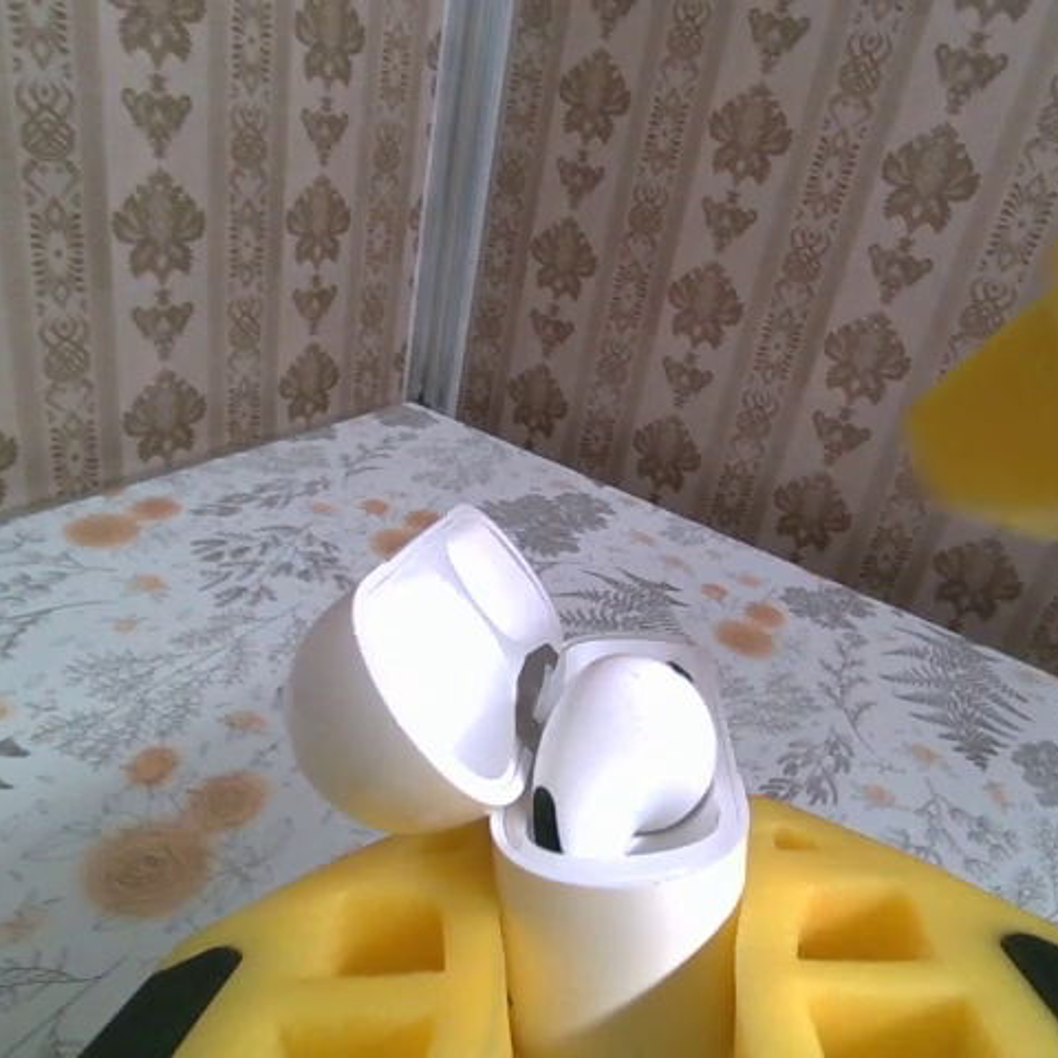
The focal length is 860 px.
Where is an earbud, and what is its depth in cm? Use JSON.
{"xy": [627, 754], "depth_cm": 6.8}
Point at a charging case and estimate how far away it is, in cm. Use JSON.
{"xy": [426, 684], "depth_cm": 6.7}
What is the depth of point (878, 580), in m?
0.72
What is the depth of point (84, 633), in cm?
44.1
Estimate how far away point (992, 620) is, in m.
0.68
